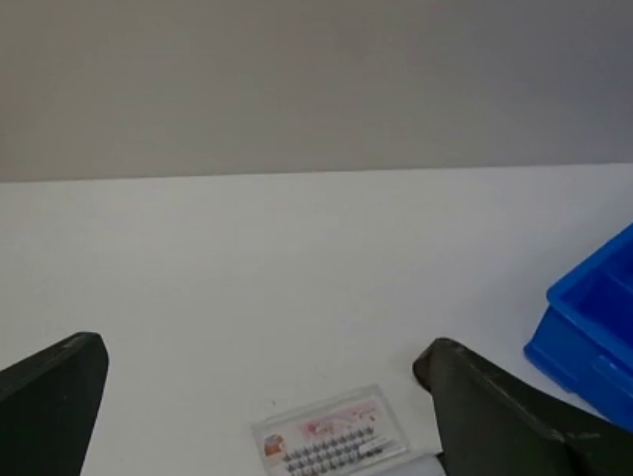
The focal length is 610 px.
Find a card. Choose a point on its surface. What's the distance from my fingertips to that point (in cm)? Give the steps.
Where the fingertips would meet: at (263, 350), depth ≈ 14.9 cm
Card: at (331, 439), depth ≈ 50.1 cm
Forward = object depth - fingertip depth = 50.1 - 14.9 = 35.2 cm
Right of the fingertips ≈ 4.1 cm
Down from the fingertips ≈ 11.3 cm
Distance = sqrt(forward^2 + right^2 + down^2) = sqrt(35.2^2 + 4.1^2 + 11.3^2) = 37.2 cm
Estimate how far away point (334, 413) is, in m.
0.517
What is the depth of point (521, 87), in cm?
65.9
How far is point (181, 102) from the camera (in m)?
0.654
